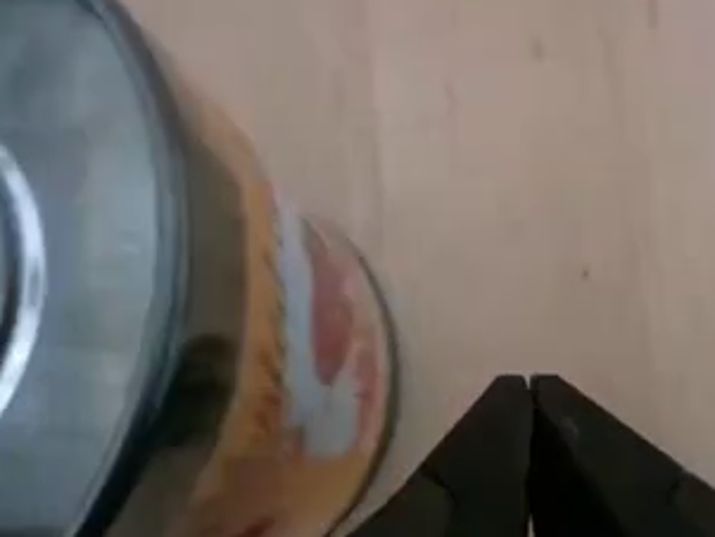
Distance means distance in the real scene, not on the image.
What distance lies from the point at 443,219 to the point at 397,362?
0.097 ft

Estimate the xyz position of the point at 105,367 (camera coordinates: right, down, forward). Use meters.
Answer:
(-0.020, 0.008, 0.065)

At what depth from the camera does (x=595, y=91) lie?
152 millimetres

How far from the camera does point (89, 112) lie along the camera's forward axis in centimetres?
7.0

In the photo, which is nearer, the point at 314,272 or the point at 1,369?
the point at 1,369

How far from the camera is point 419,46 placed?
6.41 inches

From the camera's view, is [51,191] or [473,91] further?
[473,91]

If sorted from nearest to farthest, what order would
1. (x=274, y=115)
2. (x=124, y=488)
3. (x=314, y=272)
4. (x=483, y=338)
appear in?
(x=124, y=488), (x=314, y=272), (x=483, y=338), (x=274, y=115)

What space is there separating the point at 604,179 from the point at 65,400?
0.369ft

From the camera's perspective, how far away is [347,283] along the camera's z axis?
0.421 ft

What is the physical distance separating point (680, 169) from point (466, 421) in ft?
0.277

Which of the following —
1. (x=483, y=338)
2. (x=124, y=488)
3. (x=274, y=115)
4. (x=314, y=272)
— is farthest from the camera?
(x=274, y=115)

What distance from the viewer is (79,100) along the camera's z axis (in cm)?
7.1

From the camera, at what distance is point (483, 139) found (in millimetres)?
155

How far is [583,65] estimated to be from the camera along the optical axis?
0.504 feet

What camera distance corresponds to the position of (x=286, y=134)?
6.48 inches

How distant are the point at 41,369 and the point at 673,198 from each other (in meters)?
0.118

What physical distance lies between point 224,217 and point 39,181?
0.051 feet

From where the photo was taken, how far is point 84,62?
0.071 metres

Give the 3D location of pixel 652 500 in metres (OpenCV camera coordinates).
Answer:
(0.026, 0.021, 0.066)

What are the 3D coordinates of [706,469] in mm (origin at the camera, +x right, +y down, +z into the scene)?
(62, 36, 129)

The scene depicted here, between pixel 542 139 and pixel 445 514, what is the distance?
0.103 meters

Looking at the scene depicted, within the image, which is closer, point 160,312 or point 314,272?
point 160,312
